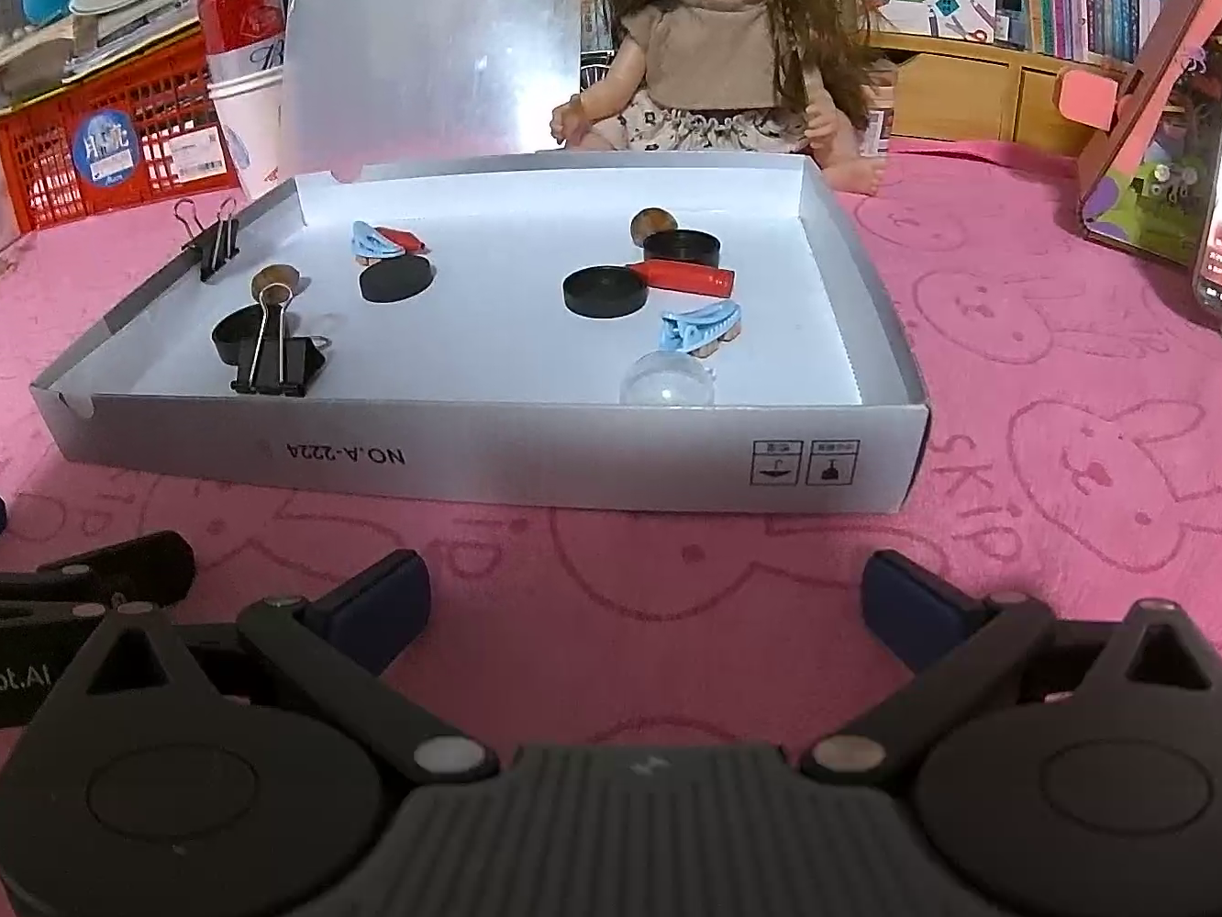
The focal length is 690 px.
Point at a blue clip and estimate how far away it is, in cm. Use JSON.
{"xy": [702, 329], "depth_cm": 24.4}
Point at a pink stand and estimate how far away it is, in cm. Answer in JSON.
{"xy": [1165, 85], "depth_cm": 27.2}
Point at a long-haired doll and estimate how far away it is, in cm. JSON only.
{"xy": [716, 39], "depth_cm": 39.8}
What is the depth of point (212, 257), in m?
0.287
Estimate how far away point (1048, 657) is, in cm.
7.6
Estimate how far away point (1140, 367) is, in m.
0.235
